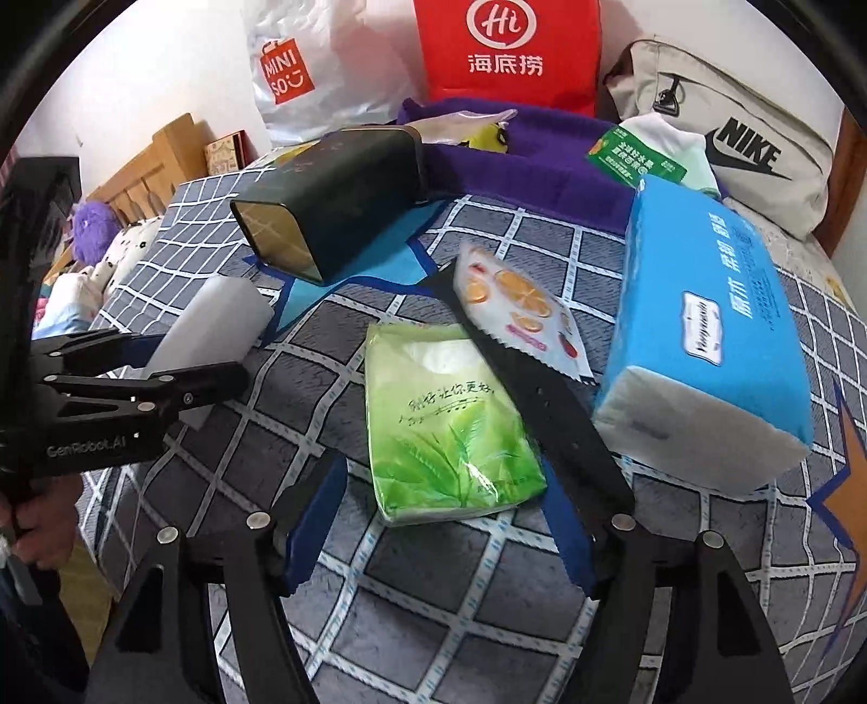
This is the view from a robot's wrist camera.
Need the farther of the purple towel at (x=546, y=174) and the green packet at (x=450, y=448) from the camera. the purple towel
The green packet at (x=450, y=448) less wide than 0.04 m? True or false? false
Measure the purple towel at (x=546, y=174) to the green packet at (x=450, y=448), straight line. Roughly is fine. roughly 19 cm
